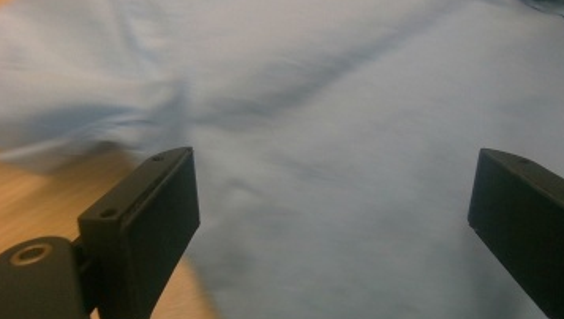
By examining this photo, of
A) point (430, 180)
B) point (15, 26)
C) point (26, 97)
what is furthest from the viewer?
point (15, 26)

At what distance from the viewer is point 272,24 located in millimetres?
176

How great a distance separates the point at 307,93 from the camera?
0.500 ft

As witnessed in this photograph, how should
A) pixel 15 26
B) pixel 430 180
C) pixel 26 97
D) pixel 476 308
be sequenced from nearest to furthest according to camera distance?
pixel 476 308 < pixel 430 180 < pixel 26 97 < pixel 15 26

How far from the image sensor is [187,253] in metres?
0.122

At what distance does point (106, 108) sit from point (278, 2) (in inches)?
4.04

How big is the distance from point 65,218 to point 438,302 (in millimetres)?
135

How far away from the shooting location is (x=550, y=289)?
0.066m

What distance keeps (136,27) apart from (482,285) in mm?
194

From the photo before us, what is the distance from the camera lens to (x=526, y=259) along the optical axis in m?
0.072

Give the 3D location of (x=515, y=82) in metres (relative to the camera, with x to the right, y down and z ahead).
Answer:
(0.106, -0.035, 0.148)

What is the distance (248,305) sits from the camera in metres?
0.113

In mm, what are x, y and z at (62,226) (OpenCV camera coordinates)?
(-80, 24, 130)

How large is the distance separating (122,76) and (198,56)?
0.036m

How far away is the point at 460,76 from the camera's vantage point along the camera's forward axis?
0.497 feet

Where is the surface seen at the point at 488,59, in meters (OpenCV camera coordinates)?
(0.099, -0.048, 0.156)

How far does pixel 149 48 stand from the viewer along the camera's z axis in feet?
0.569

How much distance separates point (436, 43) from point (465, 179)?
7.4 centimetres

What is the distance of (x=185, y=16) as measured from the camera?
183mm

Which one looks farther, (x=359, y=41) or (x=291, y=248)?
(x=359, y=41)

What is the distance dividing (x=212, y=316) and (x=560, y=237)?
9.7 centimetres

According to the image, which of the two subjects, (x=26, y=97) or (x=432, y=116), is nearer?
(x=432, y=116)

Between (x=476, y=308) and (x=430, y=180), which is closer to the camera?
(x=476, y=308)
